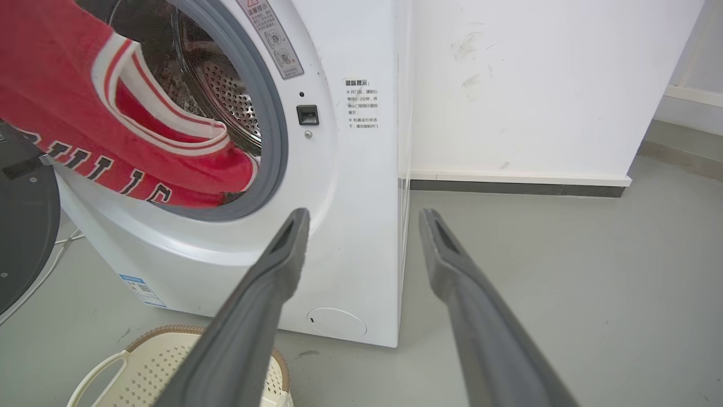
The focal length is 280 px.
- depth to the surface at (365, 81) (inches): 9.9
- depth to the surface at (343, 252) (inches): 15.5
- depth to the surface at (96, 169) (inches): 10.5
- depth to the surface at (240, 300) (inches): 2.8
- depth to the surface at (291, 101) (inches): 11.7
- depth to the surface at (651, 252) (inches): 26.6
